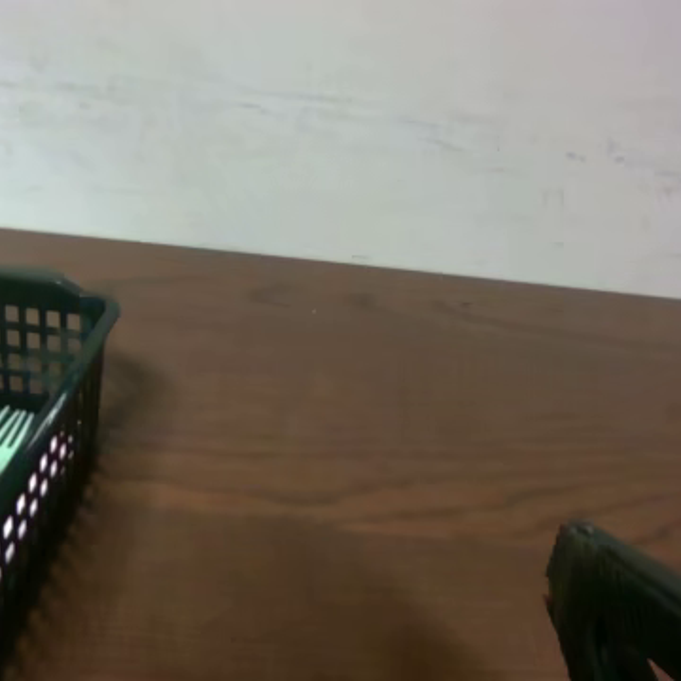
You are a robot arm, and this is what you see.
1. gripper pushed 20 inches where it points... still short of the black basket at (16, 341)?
no
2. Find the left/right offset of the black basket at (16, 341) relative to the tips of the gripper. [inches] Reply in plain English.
Lining my fingers up with the black basket at (16, 341) takes a sideways move of 5.5 inches left.
